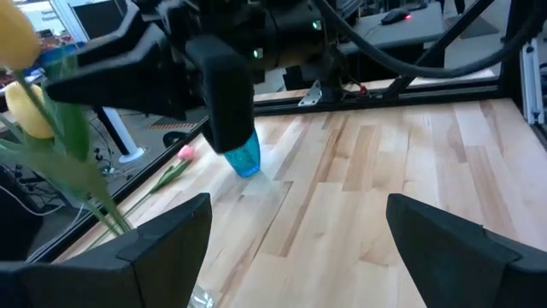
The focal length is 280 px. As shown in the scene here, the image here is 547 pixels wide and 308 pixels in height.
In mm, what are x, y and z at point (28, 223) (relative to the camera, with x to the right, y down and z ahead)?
(-1962, 533, 2170)

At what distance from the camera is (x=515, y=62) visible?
501 millimetres

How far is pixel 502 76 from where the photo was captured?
533mm

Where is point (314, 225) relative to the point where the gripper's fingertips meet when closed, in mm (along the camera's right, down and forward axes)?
(45, 78, 279)

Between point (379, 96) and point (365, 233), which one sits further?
point (379, 96)

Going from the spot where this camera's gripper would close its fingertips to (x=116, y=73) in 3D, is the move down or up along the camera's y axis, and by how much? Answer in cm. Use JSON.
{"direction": "up", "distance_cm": 7.0}

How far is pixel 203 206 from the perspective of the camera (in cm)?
9.5

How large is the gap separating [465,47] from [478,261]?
143.68 inches

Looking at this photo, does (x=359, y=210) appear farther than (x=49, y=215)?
No

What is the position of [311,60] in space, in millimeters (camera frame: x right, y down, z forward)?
(32, -87, 249)

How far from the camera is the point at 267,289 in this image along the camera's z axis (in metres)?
0.323

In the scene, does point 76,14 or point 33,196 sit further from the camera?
point 76,14

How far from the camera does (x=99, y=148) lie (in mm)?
3445

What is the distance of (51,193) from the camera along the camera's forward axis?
2.504 m

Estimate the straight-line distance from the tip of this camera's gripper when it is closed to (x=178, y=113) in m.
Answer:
0.121

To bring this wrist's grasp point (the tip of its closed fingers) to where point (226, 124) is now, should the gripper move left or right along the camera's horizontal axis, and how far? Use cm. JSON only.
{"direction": "left", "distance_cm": 3.7}

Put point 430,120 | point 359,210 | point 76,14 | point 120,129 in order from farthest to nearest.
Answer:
point 76,14 > point 120,129 > point 430,120 > point 359,210

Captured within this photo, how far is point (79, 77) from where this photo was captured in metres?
0.164

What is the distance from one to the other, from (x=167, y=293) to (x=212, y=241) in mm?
359

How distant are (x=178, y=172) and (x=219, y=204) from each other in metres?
0.173

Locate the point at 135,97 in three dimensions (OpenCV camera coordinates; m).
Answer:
(-0.092, -0.038, 0.179)

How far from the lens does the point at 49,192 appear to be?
8.212 feet

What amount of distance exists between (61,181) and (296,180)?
1.109 ft

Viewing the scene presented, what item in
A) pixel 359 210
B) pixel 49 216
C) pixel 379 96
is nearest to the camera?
pixel 359 210

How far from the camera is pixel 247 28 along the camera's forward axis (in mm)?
201

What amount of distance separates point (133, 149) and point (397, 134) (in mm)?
3124

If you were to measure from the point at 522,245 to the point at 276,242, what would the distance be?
335 millimetres
